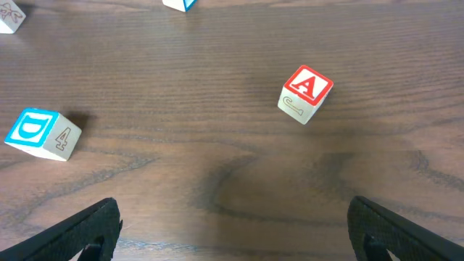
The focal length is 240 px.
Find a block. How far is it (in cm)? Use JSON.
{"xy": [44, 134], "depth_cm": 16.8}
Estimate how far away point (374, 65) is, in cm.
22.8
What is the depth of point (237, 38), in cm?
24.7
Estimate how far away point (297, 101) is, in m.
0.18
